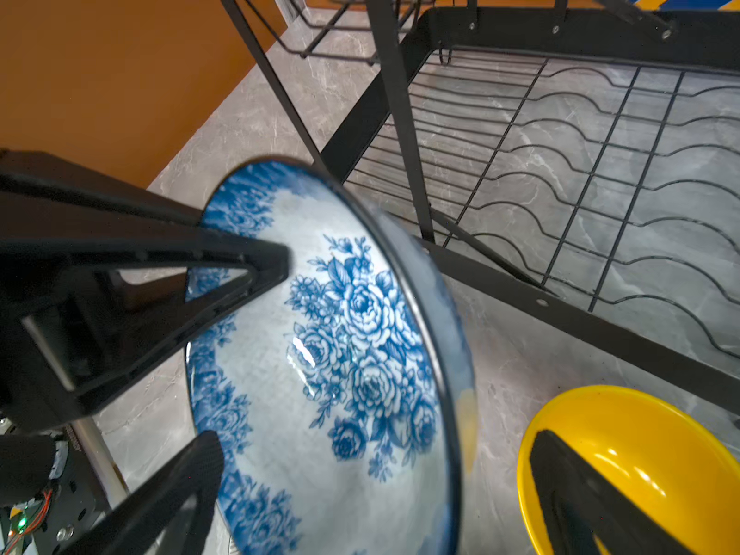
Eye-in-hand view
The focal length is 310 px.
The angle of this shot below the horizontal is 59°.
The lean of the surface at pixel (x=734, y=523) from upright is 29°.
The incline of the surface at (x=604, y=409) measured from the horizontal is 52°.
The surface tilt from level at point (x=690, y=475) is 55°.
